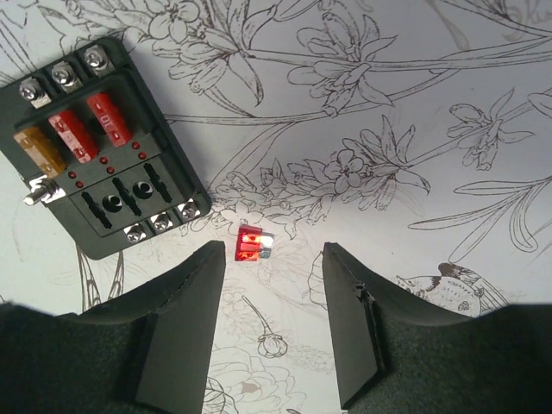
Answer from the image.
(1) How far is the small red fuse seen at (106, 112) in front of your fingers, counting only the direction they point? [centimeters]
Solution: 2.1 cm
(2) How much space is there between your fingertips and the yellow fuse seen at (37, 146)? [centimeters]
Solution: 9.6 cm
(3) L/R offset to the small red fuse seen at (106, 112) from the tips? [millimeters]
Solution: left by 56 mm
